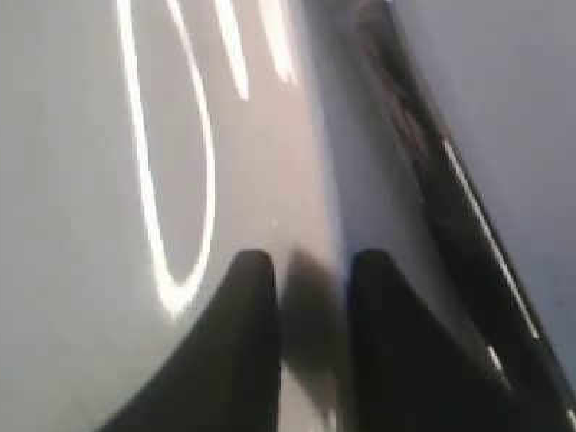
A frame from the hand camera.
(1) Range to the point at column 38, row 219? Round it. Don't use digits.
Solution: sixteen centimetres
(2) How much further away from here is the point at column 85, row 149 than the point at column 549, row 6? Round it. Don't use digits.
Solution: three centimetres
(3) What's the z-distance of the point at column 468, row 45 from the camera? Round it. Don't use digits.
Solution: thirteen centimetres
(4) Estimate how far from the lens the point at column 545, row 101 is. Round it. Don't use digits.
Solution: thirteen centimetres
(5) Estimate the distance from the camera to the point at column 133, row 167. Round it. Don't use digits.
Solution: fifteen centimetres
